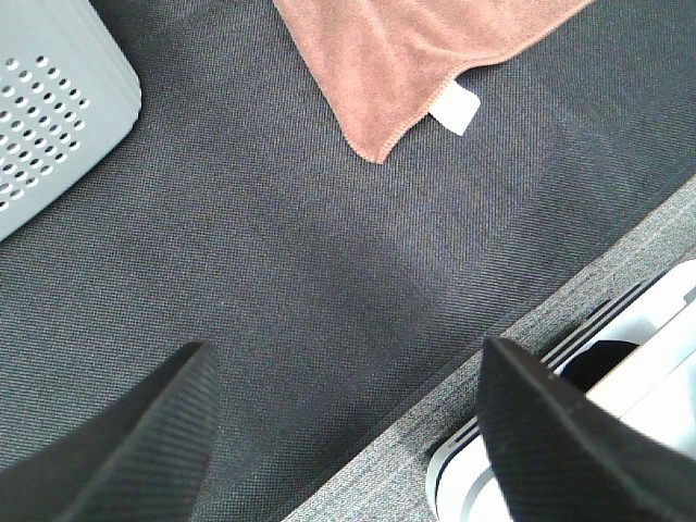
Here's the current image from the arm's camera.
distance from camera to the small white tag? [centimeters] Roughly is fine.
Roughly 34 cm
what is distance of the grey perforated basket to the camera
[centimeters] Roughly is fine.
Roughly 28 cm
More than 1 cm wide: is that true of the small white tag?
Yep
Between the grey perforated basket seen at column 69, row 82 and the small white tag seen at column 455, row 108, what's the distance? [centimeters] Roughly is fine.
Roughly 22 cm
